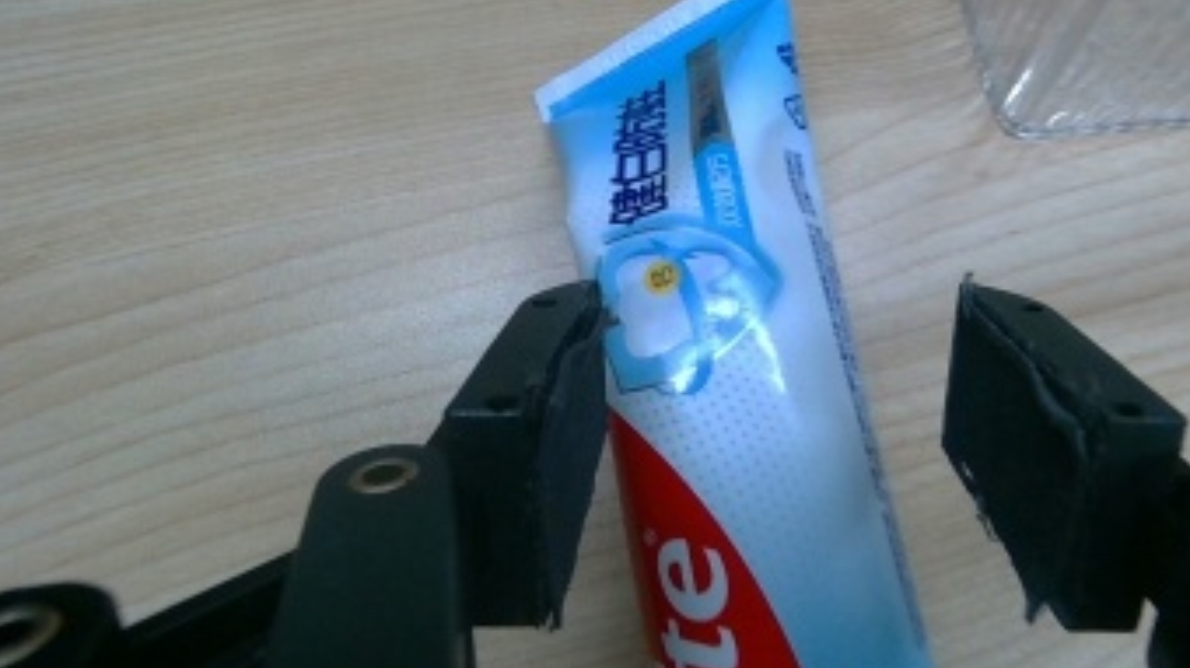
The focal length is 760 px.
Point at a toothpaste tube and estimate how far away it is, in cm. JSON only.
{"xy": [771, 571], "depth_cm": 10.1}
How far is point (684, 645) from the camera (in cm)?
10.0
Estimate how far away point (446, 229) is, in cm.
15.7
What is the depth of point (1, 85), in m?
0.168
